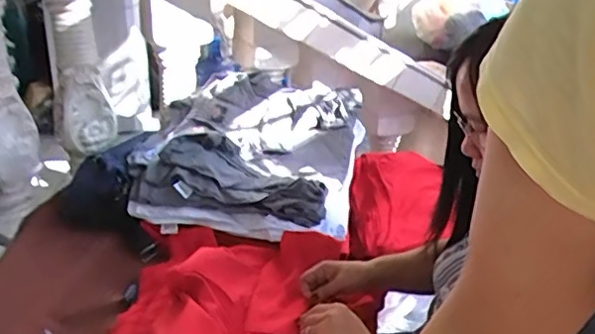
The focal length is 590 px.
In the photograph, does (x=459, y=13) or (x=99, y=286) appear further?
(x=459, y=13)

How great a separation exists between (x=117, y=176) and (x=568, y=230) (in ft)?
3.151

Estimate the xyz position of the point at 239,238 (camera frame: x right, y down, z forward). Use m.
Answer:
(-0.107, 0.132, 1.094)

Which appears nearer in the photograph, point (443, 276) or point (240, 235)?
point (443, 276)

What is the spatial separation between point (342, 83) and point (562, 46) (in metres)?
1.250

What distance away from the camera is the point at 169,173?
3.597ft

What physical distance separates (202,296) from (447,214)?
406 millimetres

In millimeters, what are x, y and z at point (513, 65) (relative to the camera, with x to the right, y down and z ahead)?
(95, -45, 258)

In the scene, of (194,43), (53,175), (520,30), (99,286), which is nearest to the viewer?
(520,30)

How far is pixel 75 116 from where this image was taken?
126.2 centimetres

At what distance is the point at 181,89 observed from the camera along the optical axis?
143.2 centimetres

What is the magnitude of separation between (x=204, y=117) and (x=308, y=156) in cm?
24.4

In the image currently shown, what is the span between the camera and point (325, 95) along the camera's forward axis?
1.396 metres

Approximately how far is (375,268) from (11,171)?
0.687 meters

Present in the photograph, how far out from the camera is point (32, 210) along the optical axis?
4.068 feet

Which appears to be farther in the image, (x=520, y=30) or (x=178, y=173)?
(x=178, y=173)

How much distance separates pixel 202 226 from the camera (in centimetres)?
109.7

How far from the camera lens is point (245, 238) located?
1.085 metres

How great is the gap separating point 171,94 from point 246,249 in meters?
0.525

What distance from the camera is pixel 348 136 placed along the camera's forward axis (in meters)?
1.336

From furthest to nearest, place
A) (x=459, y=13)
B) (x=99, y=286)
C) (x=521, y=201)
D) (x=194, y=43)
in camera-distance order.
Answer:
(x=459, y=13), (x=194, y=43), (x=99, y=286), (x=521, y=201)

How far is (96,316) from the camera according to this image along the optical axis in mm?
964

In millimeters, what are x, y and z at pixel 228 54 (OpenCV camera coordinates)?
(-304, -500, 2620)
